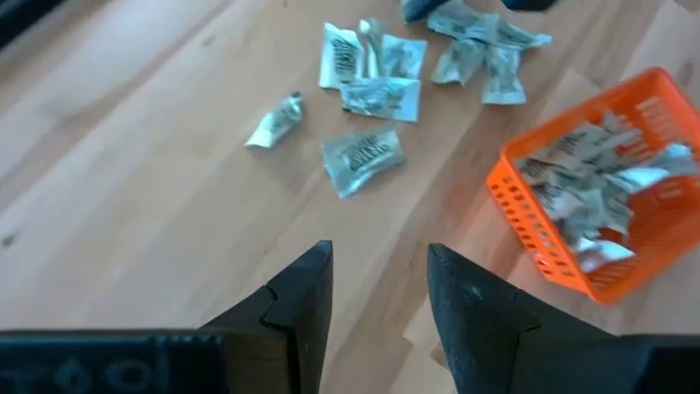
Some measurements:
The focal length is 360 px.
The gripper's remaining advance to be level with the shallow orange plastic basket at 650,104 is 0.181 m.
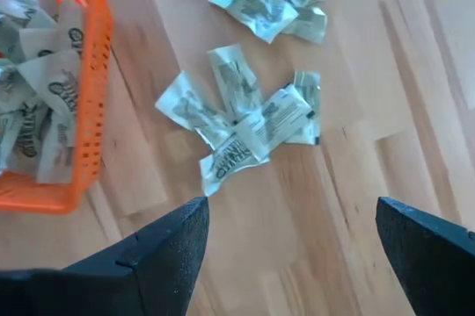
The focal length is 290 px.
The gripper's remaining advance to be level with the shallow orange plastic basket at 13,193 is 0.057 m.
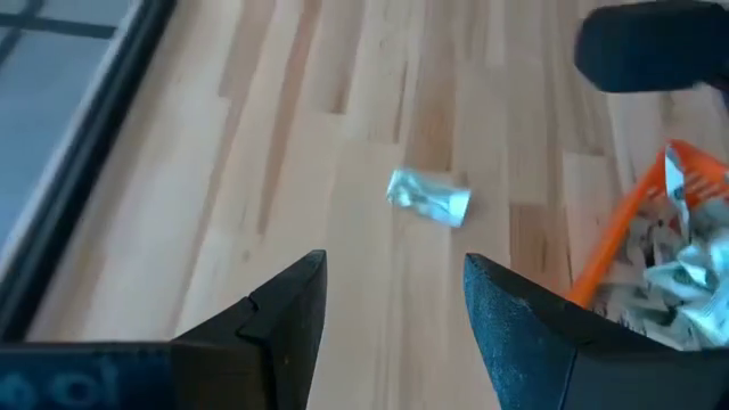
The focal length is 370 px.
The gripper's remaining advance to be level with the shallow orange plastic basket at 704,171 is 0.136 m.
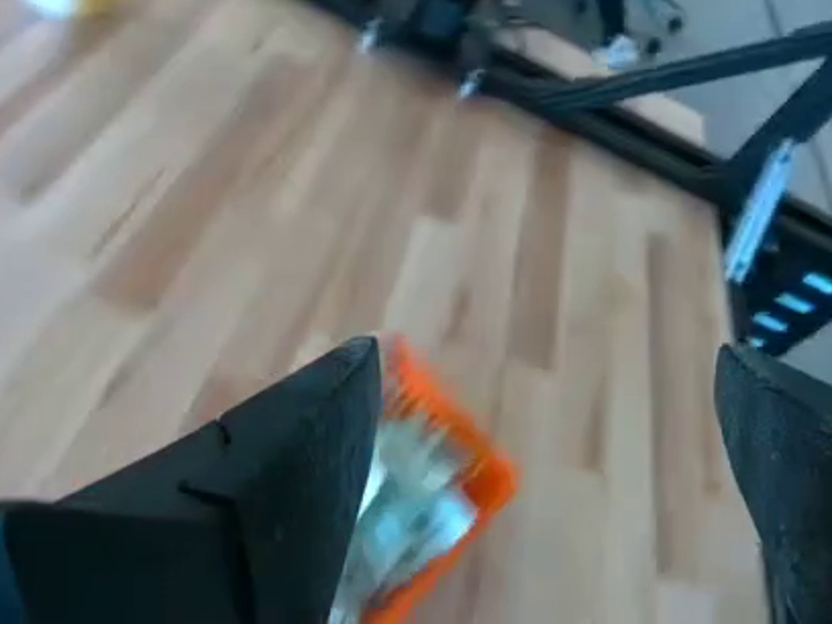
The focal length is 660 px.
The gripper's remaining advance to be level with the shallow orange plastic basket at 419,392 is 0.234 m.
